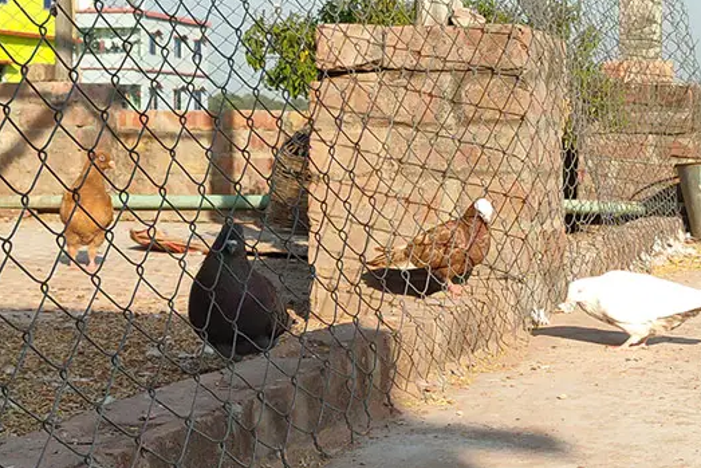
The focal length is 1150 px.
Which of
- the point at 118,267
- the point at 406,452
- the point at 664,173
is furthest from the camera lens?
the point at 664,173

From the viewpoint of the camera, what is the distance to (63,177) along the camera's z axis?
1122 cm

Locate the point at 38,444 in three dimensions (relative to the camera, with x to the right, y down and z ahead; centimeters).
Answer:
(-72, 49, 267)

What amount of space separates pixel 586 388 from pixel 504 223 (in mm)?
1171

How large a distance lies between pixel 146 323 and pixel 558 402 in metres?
2.08

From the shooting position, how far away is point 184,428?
2.93 meters

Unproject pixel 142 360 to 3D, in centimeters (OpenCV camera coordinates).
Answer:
(-83, 50, 462)

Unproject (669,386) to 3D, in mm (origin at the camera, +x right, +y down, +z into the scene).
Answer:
(1269, 608, 4587)

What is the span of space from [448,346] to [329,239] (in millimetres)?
999

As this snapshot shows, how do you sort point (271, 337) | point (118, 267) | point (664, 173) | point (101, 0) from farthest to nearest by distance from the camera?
point (664, 173), point (118, 267), point (271, 337), point (101, 0)

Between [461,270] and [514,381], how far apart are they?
69 cm

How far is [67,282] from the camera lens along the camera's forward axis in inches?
276

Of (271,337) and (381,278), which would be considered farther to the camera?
(381,278)

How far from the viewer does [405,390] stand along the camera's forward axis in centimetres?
430

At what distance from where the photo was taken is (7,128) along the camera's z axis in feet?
36.6

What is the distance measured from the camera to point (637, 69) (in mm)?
9450

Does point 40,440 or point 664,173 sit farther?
point 664,173

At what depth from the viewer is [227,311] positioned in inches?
167

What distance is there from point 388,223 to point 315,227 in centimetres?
34

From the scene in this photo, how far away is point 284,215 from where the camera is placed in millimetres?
9541

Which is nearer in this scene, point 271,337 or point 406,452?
point 406,452

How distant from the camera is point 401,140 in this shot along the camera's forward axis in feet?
17.6

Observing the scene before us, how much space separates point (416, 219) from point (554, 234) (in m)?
0.96
